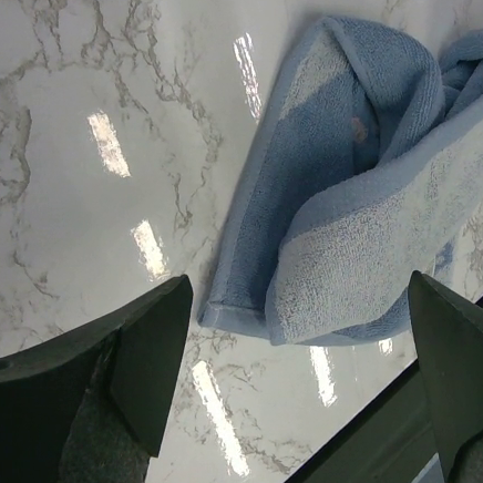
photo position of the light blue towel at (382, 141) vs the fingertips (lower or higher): higher
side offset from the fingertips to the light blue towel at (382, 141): right: 5cm
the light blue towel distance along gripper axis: 12cm
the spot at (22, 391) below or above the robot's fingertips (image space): below
